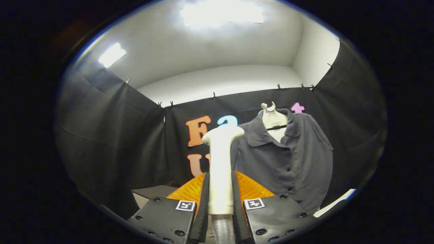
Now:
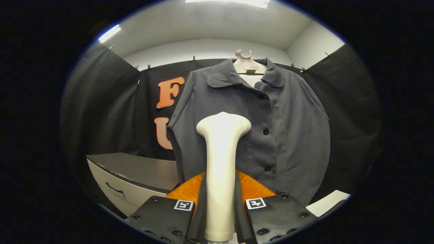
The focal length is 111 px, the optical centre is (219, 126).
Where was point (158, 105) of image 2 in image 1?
[189, 144]
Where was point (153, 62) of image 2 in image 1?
[174, 97]
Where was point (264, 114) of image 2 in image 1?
[287, 159]
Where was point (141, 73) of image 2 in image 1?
[165, 110]
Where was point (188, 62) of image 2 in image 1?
[209, 99]
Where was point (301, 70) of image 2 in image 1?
[310, 88]
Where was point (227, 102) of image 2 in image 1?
[264, 155]
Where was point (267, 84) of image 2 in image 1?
[289, 137]
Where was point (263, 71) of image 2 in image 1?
[285, 123]
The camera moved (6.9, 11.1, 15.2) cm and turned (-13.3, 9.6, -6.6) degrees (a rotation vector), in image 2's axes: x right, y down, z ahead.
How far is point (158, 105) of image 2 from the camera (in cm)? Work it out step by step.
In image 1: (189, 144)
Lens distortion: too large to triangulate
Depth ≈ 88.7 cm
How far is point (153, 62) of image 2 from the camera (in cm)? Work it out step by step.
In image 1: (174, 97)
Lens distortion: too large to triangulate
Depth ≈ 132.7 cm
